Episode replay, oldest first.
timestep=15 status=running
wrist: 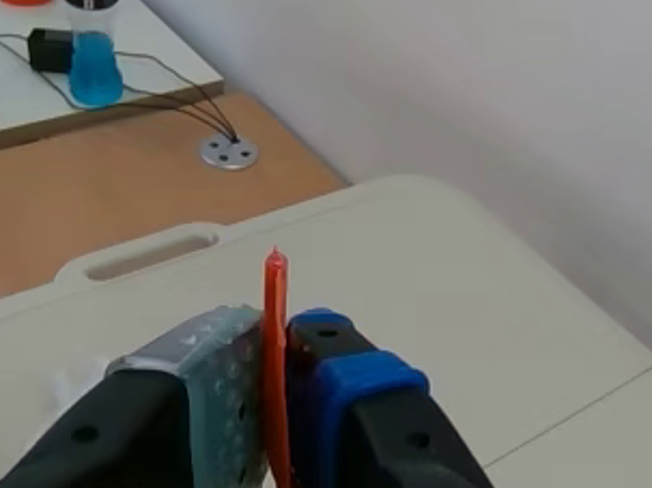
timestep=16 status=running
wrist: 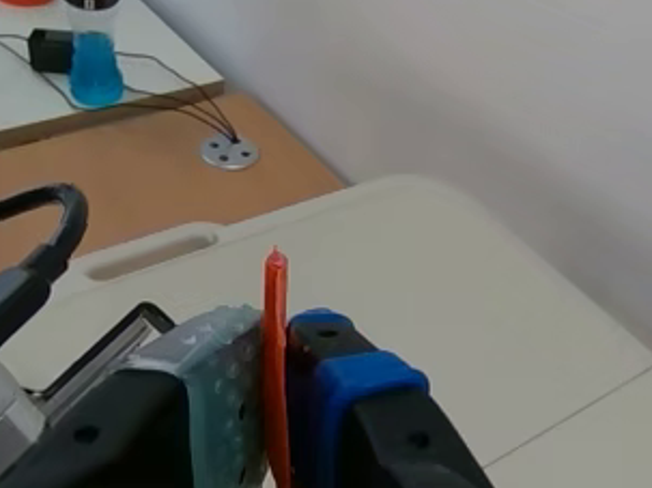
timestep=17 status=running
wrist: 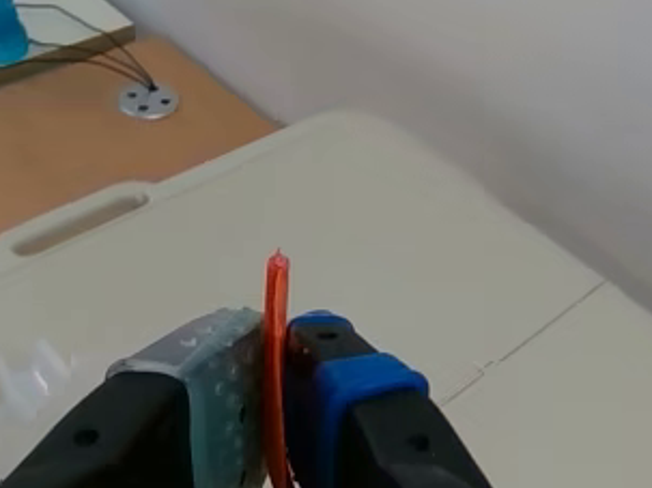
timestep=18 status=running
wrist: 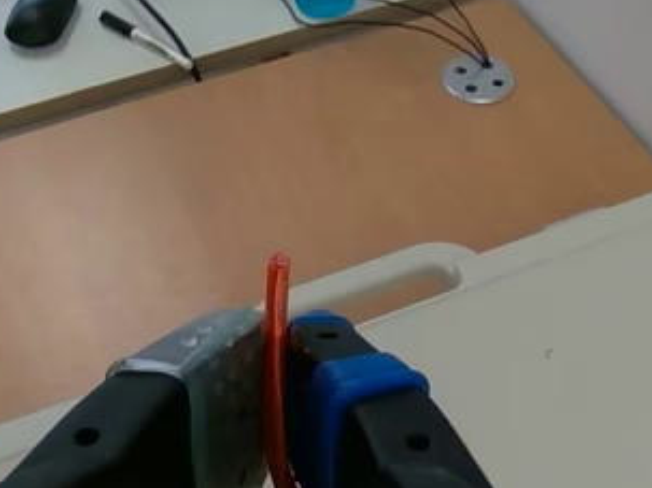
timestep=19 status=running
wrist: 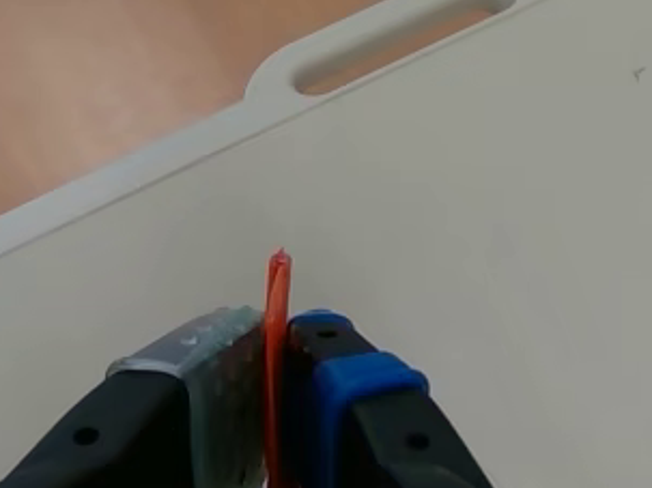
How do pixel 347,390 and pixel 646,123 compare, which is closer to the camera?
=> pixel 347,390
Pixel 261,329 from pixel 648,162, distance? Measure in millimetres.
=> around 238 millimeters
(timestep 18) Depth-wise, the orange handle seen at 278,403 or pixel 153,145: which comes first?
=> the orange handle seen at 278,403
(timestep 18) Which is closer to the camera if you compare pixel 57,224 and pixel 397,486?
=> pixel 397,486
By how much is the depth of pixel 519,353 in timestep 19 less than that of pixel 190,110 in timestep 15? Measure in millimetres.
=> 891 millimeters
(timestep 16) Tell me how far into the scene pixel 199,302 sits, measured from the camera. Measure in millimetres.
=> around 598 millimeters
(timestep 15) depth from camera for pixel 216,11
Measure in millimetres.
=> around 1241 millimeters
